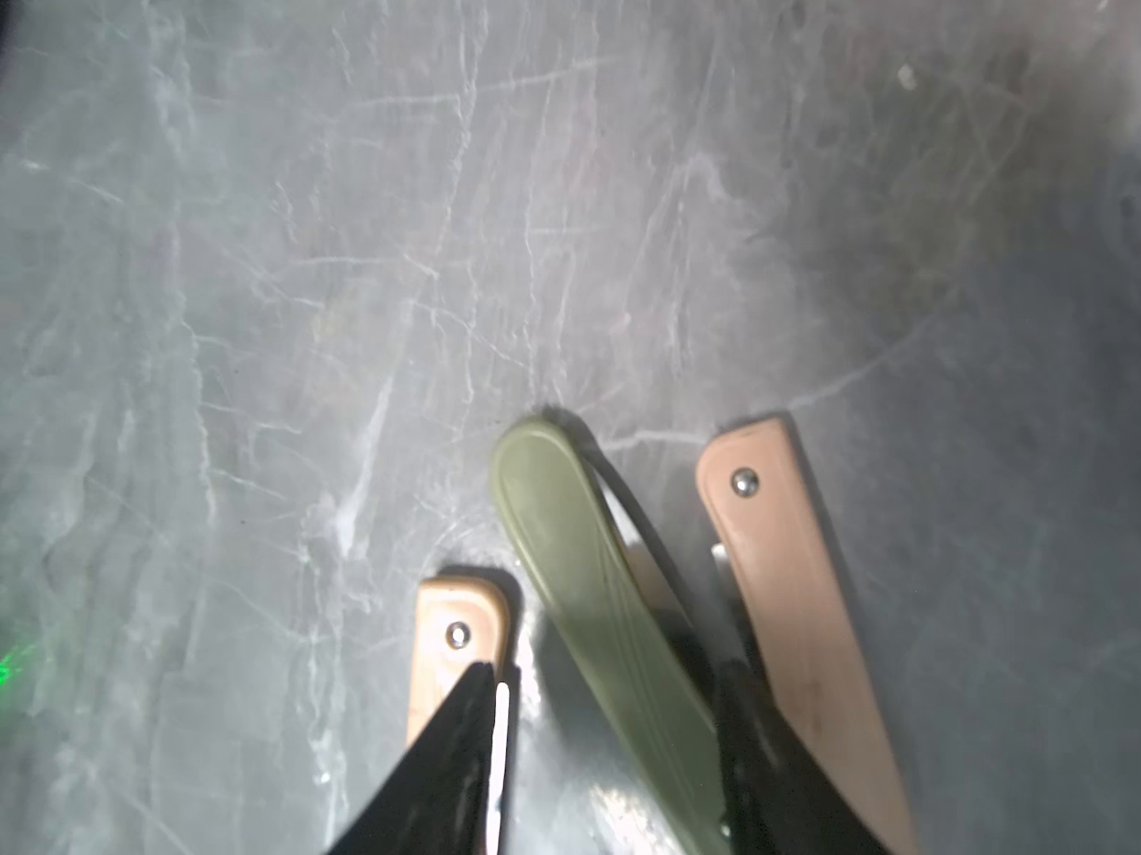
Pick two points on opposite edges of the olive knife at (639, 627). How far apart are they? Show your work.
Actual span ≈ 2.7 cm
Opposite edges: (575, 664), (682, 604)
Apparent span = √((682 − 575)² + (664 − 604)²) = 123 px
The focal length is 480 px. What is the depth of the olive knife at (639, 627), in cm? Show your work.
Depth = focal length × actual span / apparent span = 480 × 2.7 / 123 = 10.5 cm
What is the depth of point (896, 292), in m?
0.107
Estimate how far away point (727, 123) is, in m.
0.117
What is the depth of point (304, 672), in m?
0.121
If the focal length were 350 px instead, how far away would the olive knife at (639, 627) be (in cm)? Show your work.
Depth = focal length × actual span / apparent span = 350 × 2.7 / 123 = 7.7 cm
